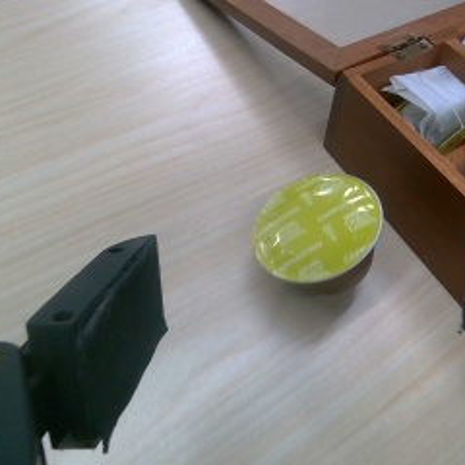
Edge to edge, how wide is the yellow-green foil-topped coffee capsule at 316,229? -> about 50 mm
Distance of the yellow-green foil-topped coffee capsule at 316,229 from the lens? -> about 167 mm
